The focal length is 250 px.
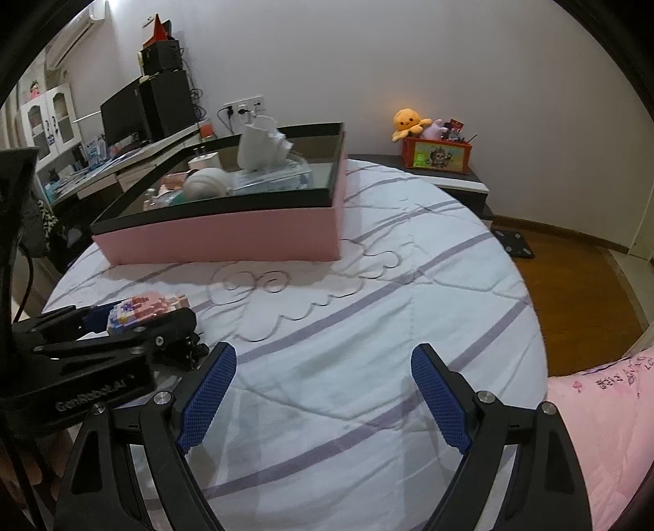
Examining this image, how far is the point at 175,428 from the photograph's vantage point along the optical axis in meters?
0.060

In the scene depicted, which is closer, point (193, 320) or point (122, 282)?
point (193, 320)

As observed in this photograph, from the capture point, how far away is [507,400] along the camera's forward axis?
95 millimetres

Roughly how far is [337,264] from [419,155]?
1085mm

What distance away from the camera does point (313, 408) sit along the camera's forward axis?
111mm

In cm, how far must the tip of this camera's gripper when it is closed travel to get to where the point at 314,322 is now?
2.2

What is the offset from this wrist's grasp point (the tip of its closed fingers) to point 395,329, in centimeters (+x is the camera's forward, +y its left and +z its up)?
(0.9, -4.1, 0.8)

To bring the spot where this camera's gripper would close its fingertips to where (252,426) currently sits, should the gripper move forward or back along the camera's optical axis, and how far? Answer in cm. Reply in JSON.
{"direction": "back", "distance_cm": 2.4}

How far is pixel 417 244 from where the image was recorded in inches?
7.38

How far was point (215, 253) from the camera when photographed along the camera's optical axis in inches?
7.64

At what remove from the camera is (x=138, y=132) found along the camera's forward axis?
3.470ft

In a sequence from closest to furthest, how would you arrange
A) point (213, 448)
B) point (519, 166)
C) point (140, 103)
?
point (213, 448)
point (140, 103)
point (519, 166)

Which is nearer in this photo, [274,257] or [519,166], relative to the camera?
[274,257]

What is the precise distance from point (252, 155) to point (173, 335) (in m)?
0.196

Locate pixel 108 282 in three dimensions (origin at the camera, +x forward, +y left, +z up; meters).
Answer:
(0.198, 0.227, -0.003)

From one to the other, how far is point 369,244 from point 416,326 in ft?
0.264

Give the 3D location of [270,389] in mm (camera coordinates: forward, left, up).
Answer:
(120, 26, -56)

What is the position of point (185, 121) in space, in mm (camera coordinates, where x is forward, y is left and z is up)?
(1012, 732, 849)

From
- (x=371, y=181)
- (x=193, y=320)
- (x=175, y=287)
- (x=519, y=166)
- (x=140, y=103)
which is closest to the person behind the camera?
(x=193, y=320)

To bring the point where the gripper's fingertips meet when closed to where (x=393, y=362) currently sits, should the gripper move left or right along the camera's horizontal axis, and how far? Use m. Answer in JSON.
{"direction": "right", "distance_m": 0.036}

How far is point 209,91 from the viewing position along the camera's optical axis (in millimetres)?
1020

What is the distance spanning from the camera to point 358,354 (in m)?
0.129

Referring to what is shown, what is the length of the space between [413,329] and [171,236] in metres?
0.198

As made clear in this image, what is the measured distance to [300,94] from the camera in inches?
40.62

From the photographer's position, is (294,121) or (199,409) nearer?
(199,409)

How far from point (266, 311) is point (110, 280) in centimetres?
19.7

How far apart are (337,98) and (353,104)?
0.088m
